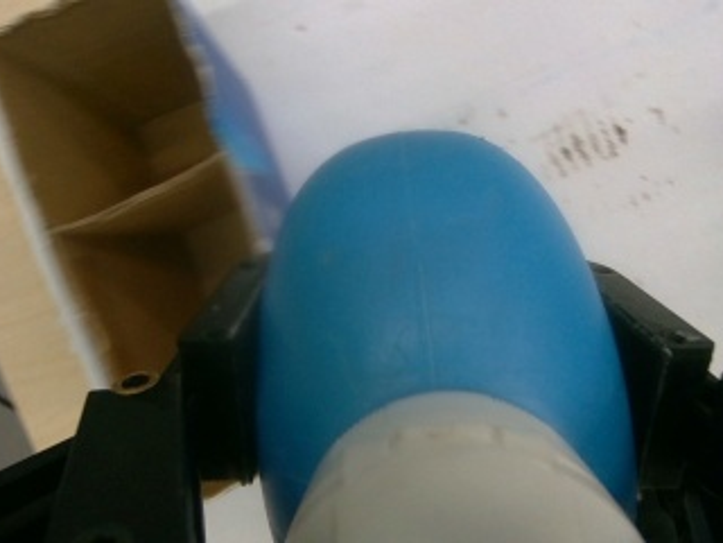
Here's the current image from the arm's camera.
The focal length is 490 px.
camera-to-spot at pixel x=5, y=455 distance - 114.9 cm
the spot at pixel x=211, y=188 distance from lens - 28.9 cm
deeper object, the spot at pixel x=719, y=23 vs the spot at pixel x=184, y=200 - the spot at pixel x=719, y=23
